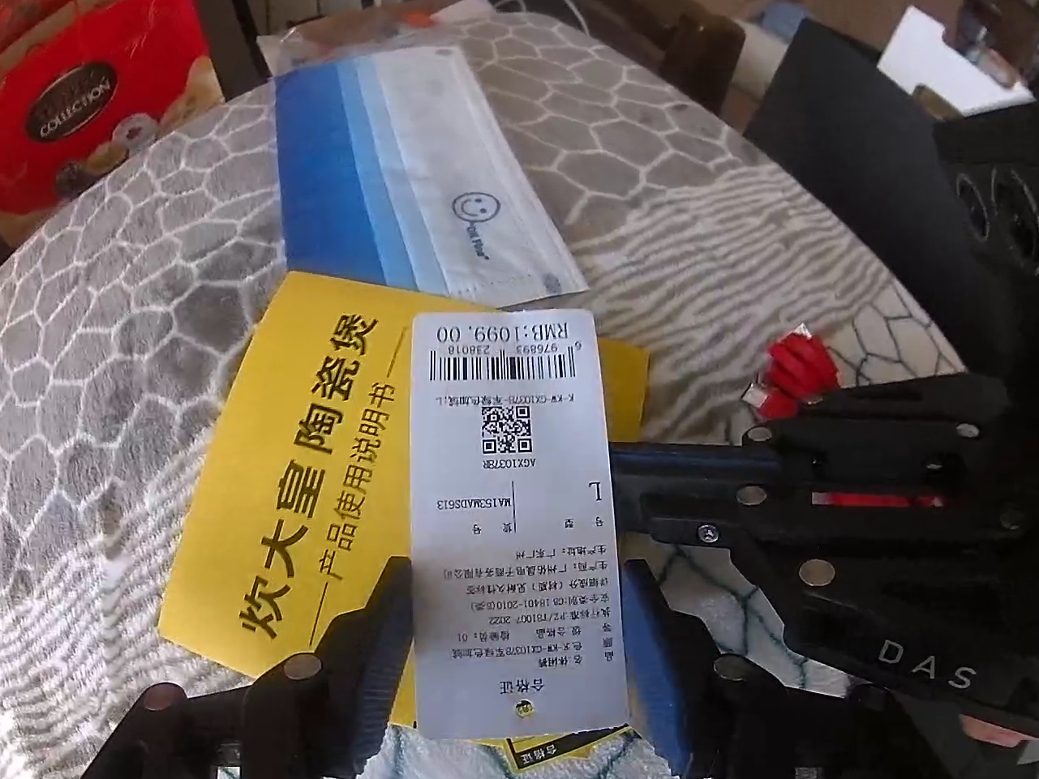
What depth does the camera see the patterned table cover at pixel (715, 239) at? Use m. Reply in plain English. The patterned table cover at pixel (715, 239) lies at roughly 0.181 m from the camera.
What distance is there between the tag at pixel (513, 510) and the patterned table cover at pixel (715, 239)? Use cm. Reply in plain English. The distance from the tag at pixel (513, 510) to the patterned table cover at pixel (715, 239) is 14.2 cm.
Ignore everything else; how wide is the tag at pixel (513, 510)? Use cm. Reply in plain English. Edge to edge, the tag at pixel (513, 510) spans 4.9 cm.
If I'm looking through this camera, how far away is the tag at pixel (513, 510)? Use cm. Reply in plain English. The distance between the lens and the tag at pixel (513, 510) is 12.1 cm.
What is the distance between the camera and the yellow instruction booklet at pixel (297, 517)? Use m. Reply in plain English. The estimated depth of the yellow instruction booklet at pixel (297, 517) from the camera is 0.126 m.
